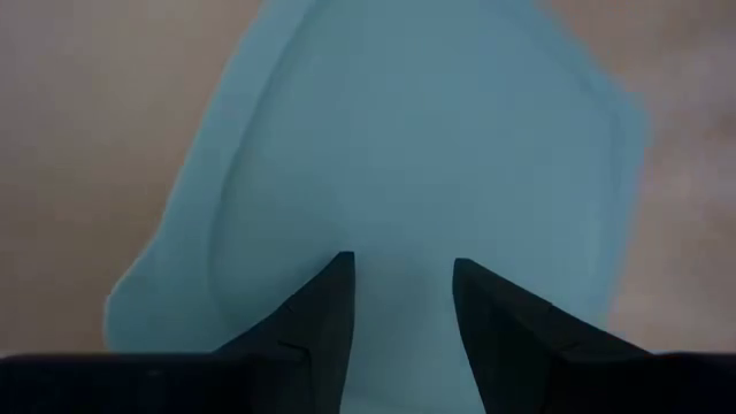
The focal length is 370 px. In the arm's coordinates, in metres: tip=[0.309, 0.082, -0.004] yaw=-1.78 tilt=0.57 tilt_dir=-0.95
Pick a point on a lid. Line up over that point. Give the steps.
Lid: at (426, 161)
Where the gripper would land: (403, 275)
Gap right in the image ≈ 0.006 m
Gap up in the image ≈ 0.034 m
Image right, in the arm's axes = (cos(yaw), sin(yaw)) = (cos(-1.78), sin(-1.78)) = (-0.208, -0.978)
Image up, in the arm's axes = (-sin(yaw), cos(yaw)) = (0.978, -0.208)
Move = gap right · image right + gap up · image up = 0.006 · (-0.208, -0.978) + 0.034 · (0.978, -0.208) = (0.032, -0.013) m
New position = tip + move = (0.309, 0.082) + (0.032, -0.013) = (0.341, 0.069) m
Length of the move = √(0.032² + (-0.013)²) = 0.035 m
Lined up already (within 0.02 m)? 0.035 ≥ 0.02, so no
